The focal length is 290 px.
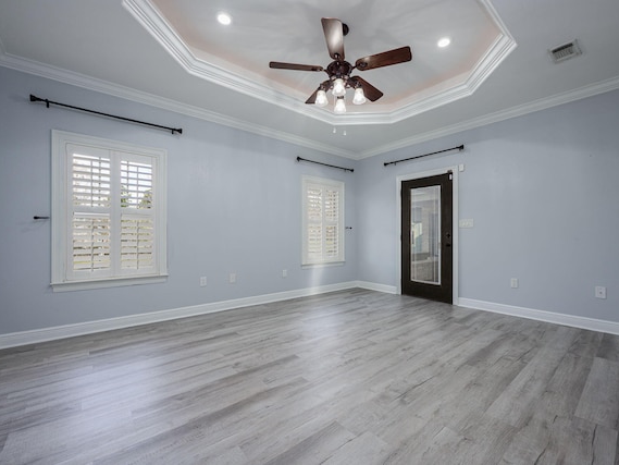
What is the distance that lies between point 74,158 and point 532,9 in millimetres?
4449

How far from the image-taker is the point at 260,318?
3755 mm

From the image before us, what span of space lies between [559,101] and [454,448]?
4.08 m

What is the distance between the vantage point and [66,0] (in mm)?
2252

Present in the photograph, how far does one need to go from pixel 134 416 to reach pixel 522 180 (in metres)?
4.69

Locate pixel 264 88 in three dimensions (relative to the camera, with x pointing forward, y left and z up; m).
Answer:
(3.66, 0.55, 1.79)

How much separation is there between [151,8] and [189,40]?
0.64m

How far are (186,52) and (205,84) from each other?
411mm

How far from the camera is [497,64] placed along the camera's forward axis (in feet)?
9.44

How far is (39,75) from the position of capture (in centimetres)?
307

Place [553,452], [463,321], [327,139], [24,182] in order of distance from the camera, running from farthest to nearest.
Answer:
[327,139]
[463,321]
[24,182]
[553,452]

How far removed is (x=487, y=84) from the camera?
10.6 ft

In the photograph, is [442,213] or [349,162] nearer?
[442,213]

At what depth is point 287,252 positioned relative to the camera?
4.90 m

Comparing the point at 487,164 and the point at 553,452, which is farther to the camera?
the point at 487,164

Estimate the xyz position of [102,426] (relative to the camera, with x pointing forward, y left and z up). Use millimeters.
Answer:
(1676, 1151, -1083)

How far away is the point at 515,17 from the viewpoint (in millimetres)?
2288

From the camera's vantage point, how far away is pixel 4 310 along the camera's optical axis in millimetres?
2884

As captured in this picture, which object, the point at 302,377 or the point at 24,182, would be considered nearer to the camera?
the point at 302,377

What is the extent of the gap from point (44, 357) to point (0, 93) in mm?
2513

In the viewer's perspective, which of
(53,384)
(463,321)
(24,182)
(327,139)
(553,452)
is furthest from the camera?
(327,139)

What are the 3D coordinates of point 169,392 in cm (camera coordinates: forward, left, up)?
(202, 95, -109)

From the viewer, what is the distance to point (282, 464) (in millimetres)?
1364
